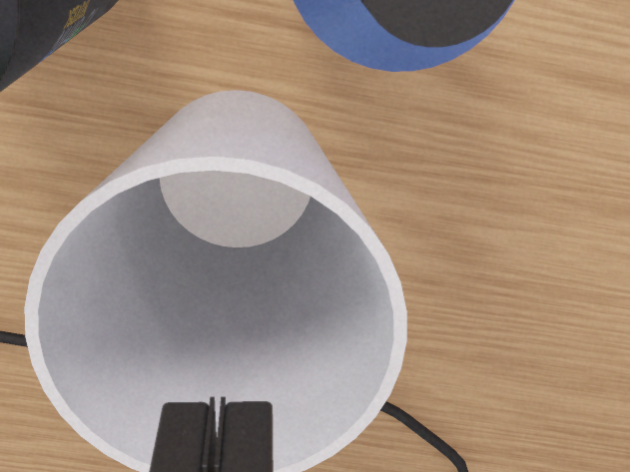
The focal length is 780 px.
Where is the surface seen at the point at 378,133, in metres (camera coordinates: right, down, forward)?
(0.023, -0.036, 0.278)

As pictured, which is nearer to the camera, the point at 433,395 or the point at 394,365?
the point at 394,365

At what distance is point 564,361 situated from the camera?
0.32 m

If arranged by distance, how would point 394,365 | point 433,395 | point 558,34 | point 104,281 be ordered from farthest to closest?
point 433,395 → point 558,34 → point 104,281 → point 394,365

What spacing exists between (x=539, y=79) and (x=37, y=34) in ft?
0.60

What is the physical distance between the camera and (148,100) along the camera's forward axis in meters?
0.27

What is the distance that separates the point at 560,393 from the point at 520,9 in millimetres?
158

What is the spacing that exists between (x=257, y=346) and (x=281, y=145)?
2.95 inches

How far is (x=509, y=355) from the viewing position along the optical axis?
31.9cm

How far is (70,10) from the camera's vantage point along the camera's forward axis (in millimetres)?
170

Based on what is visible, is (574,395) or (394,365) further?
(574,395)

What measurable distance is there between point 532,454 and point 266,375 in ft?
0.54

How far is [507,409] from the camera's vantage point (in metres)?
0.33

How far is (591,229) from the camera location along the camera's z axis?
297mm

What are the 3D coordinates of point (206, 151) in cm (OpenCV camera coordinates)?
(-2.3, -1.8, 16.7)

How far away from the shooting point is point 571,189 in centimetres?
29.0

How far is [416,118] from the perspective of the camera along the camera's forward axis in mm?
277
